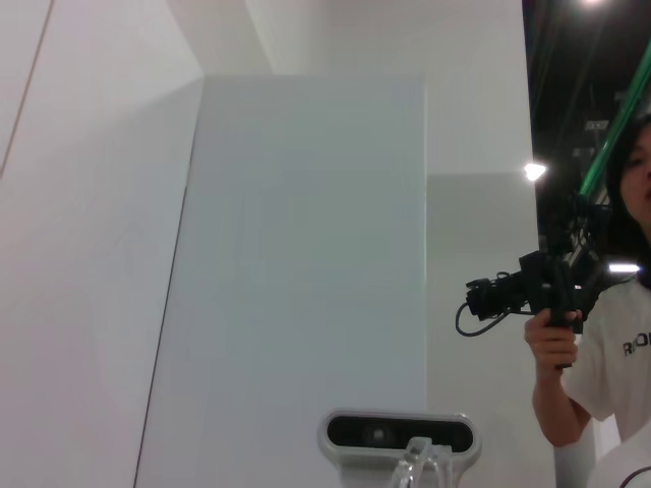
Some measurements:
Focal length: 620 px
Is point (580, 74) nearer to the point the photo was taken from than point (220, 172)? True or false? -> False.
Is point (144, 330) nearer to the point the photo was taken from than point (285, 71)? True or false? -> True.
Is point (245, 47) nearer to the point the photo was taken from than point (317, 22)? True or false? -> True.
How far is point (500, 330) from where the picture was taken? -> About 192 cm.
Report the point-to-point distance between point (220, 172) and point (285, 71). -> About 90 cm.
How much distance lies between point (500, 330) and point (144, 330), point to point? -> About 131 cm.
